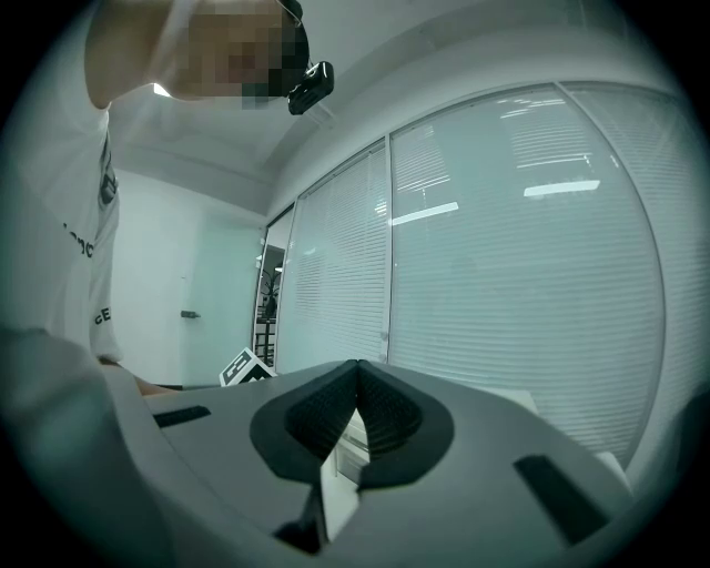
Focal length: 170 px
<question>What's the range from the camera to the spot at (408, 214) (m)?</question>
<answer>approx. 0.700 m</answer>
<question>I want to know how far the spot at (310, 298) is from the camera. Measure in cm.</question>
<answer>approx. 111.1 cm</answer>
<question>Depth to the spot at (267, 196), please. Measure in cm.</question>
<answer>approx. 225.1 cm</answer>
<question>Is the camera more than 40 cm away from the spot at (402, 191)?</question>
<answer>yep</answer>
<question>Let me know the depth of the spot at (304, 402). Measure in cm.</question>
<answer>approx. 6.2 cm</answer>
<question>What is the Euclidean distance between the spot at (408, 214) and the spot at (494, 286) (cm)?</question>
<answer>approx. 45.6 cm</answer>
